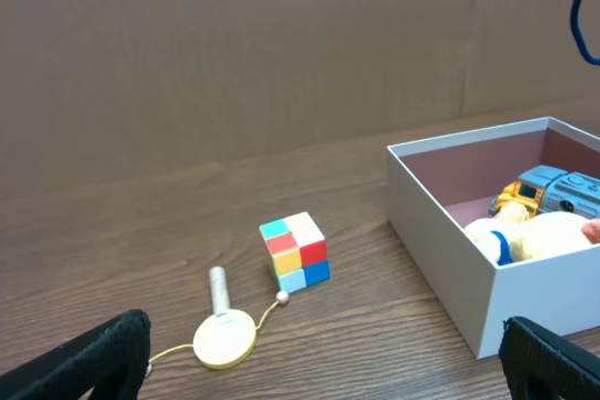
In this photo, which edge of the colour cube seen at (293, 238) faces toward the toy truck seen at (550, 189): right or left?
Answer: right
If the column index for the colour cube seen at (293, 238) were accidentally copied from the toy truck seen at (550, 189), would it be too small or too large, with columns numbered left to right?
Answer: too large
